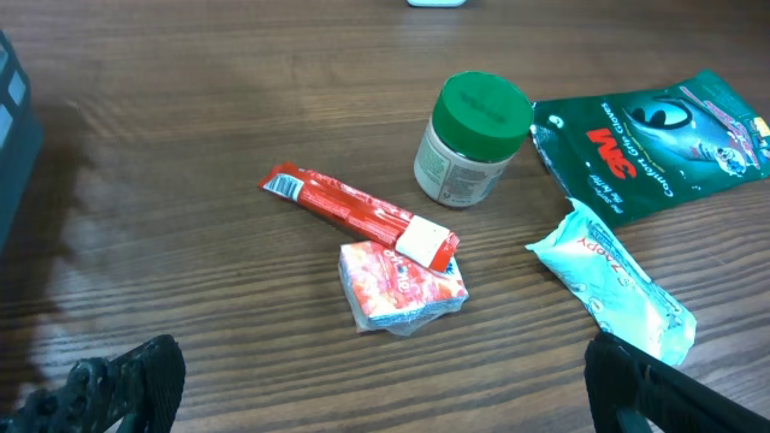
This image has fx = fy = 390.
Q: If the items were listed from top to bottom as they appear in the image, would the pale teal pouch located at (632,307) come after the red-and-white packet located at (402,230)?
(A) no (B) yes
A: (B)
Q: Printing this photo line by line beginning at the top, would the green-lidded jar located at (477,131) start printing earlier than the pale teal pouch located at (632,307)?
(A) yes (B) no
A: (A)
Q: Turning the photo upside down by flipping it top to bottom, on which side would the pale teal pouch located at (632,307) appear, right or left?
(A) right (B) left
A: (A)
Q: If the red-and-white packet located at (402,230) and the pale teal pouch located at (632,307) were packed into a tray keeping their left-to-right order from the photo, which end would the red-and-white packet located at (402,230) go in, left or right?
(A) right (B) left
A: (B)
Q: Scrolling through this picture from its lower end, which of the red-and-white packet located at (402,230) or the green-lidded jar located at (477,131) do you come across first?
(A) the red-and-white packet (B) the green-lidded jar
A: (A)
